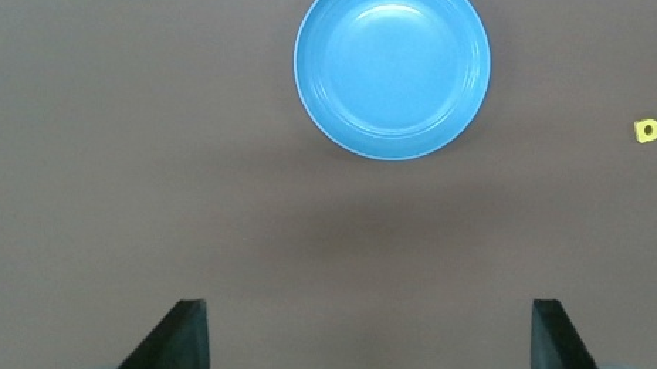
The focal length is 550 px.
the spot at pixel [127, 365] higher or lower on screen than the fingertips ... lower
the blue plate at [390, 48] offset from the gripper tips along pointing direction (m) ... 0.411
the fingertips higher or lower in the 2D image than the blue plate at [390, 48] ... lower
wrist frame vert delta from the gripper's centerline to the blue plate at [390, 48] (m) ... 0.083 up
